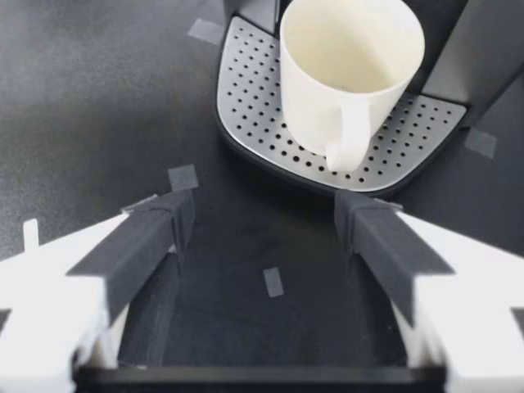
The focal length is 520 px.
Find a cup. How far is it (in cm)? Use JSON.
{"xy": [352, 53], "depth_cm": 34.8}
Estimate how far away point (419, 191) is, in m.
0.381
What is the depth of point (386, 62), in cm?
32.8
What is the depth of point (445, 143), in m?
0.364
